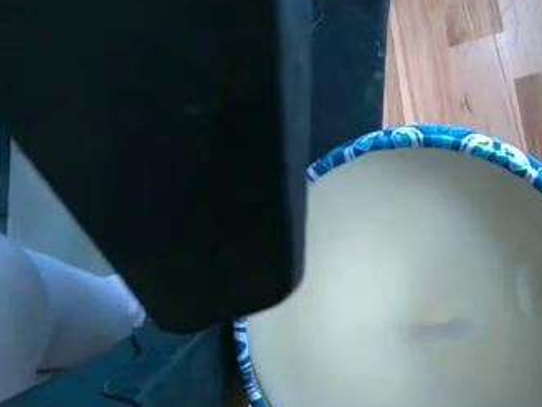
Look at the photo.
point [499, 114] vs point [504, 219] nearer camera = point [504, 219]
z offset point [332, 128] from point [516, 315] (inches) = 1.1
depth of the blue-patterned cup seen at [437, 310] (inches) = 3.7
